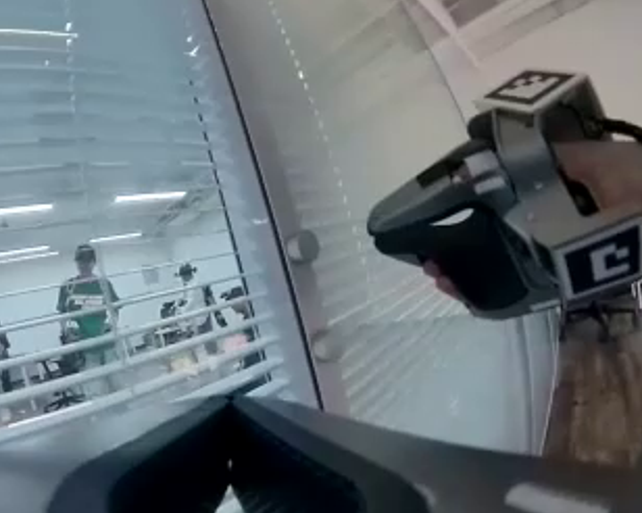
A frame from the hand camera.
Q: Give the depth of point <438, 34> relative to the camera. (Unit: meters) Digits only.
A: 1.31
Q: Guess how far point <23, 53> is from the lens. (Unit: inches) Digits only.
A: 6
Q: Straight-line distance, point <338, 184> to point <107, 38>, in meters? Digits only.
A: 0.29
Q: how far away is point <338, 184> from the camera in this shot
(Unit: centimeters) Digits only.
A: 38
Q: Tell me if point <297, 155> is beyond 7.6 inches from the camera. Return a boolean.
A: true
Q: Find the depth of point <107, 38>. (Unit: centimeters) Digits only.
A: 20
